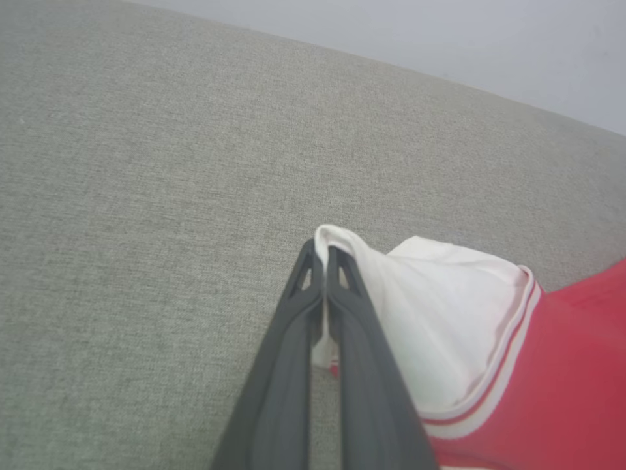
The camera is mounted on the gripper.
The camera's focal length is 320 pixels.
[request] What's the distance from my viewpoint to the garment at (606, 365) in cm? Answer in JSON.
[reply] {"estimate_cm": 16.8}
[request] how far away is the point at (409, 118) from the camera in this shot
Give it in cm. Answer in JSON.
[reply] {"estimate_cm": 29.8}
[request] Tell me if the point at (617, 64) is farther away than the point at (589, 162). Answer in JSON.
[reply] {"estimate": true}
